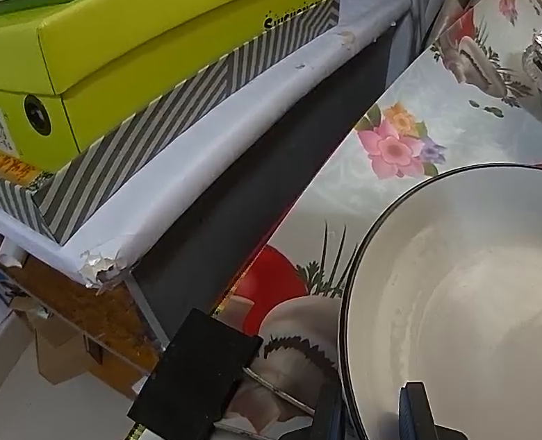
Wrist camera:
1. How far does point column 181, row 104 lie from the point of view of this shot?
24.5 cm
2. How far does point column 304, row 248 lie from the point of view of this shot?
18.2 cm
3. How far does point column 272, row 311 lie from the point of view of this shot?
16.3 cm
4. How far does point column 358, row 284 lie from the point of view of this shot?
12.9 cm
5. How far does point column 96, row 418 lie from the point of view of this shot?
81.6 cm
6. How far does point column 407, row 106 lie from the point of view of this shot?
23.9 cm
